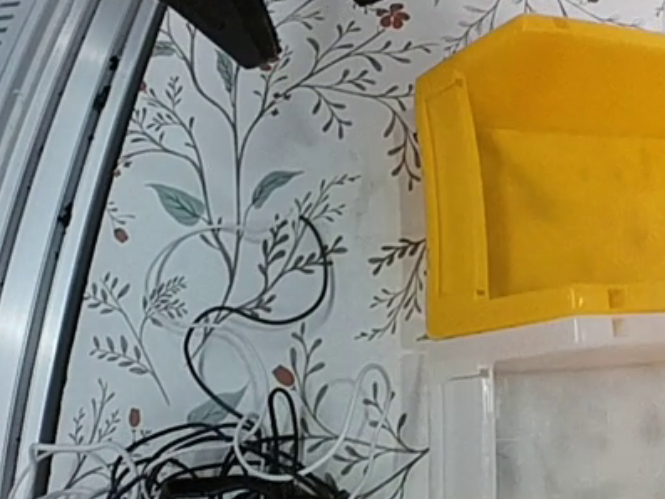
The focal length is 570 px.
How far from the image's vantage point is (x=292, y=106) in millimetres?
286

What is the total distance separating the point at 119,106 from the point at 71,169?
0.044 m

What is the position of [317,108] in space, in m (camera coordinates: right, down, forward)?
(-0.007, -0.072, 0.285)

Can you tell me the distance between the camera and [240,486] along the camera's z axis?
19.2 centimetres

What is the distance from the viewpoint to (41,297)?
0.254m

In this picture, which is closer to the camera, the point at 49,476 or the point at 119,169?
the point at 49,476

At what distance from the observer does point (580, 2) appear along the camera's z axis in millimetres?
313

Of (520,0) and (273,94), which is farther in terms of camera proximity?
(520,0)

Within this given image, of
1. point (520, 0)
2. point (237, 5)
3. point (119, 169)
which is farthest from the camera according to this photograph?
point (520, 0)

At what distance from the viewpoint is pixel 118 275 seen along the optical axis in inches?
10.14

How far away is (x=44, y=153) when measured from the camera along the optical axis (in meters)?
0.279

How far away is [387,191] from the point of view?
27.1 cm

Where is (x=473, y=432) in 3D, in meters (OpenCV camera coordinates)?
(0.051, 0.065, 0.194)

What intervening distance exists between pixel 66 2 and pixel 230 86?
13.6 centimetres

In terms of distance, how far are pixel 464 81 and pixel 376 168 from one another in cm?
6.3

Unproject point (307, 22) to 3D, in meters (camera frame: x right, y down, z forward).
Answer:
(-0.013, -0.127, 0.304)

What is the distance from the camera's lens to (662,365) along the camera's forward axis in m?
0.240

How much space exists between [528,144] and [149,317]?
0.202 metres

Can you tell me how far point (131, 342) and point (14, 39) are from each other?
213 mm

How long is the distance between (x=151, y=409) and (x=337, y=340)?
8.8 centimetres

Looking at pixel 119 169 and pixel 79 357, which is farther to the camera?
pixel 119 169

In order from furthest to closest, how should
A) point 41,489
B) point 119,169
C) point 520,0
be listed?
point 520,0
point 119,169
point 41,489

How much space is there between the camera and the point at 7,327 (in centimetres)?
24.9
